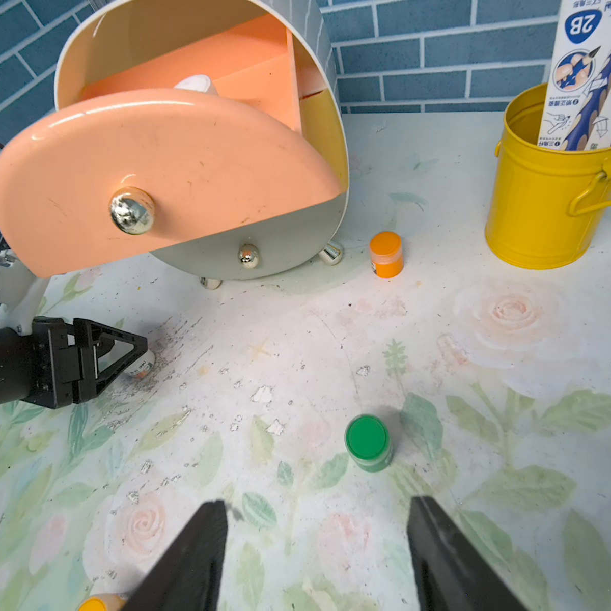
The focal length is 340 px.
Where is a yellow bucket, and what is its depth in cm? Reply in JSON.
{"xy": [555, 187], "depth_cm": 26.4}
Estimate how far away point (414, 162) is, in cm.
46.4
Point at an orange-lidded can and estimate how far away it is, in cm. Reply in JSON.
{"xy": [386, 243], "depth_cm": 35.4}
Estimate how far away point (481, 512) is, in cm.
24.2
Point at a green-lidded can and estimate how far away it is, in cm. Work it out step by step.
Location: (365, 438)
Edge pixels: (348, 451), (389, 434)
Span in the image = √((389 − 348)² + (451 − 434)²) = 44 px
True span ≈ 3.3 cm
Depth = focal length × true span / span in the image = 340 × 3.3 / 44 = 25.5 cm
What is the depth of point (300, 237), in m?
0.355
